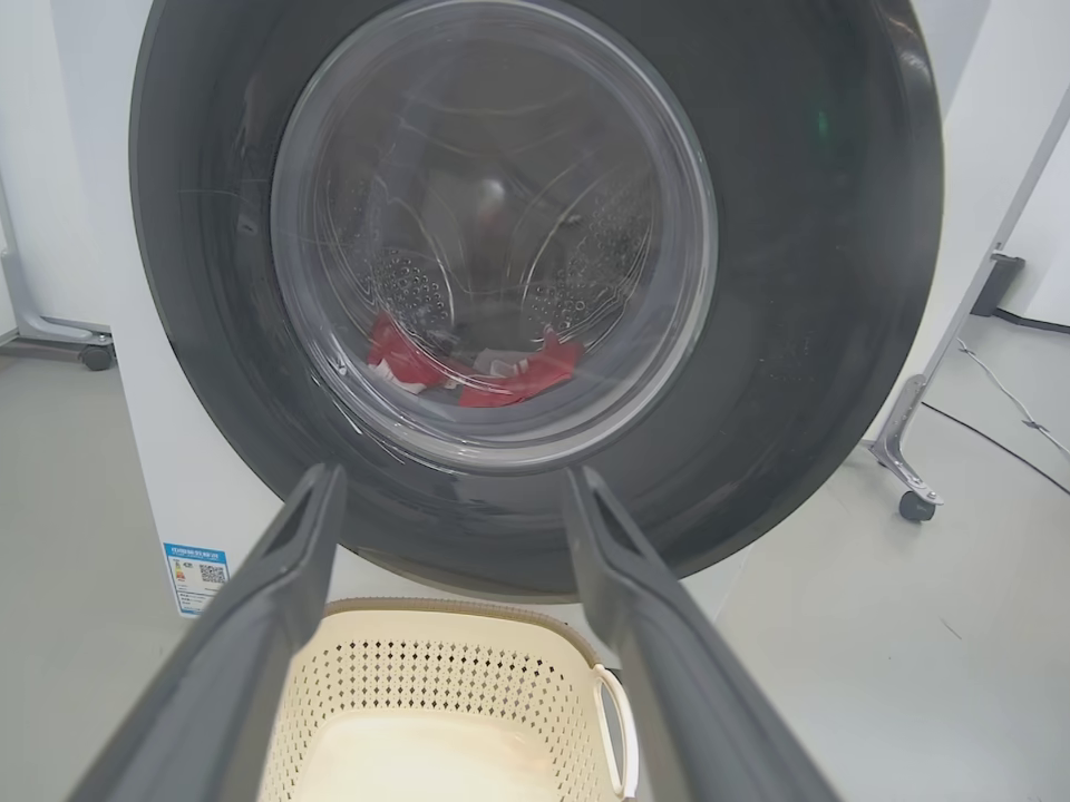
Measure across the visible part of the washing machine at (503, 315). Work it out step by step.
Actual size ≈ 51.5 cm
Edge pixels: (115, 315), (921, 315)
Apparent size = 921 − 115 = 806 px
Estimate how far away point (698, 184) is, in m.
0.362
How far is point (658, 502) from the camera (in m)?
0.389
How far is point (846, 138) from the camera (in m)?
0.279
